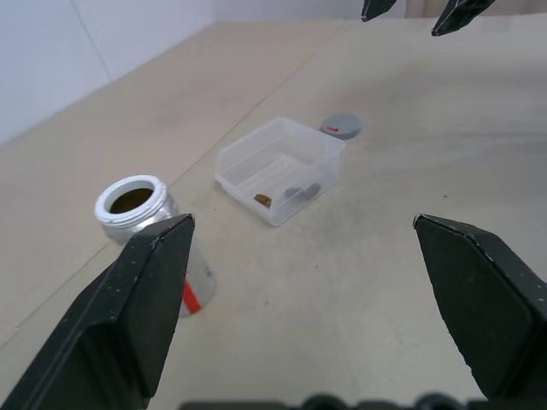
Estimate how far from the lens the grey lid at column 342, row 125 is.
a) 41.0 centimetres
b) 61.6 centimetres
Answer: a) 41.0 centimetres
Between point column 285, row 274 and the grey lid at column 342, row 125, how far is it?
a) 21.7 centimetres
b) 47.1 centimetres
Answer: a) 21.7 centimetres
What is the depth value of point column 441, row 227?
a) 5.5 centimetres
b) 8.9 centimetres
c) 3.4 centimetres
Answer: b) 8.9 centimetres
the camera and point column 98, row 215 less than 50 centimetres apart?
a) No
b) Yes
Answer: b) Yes
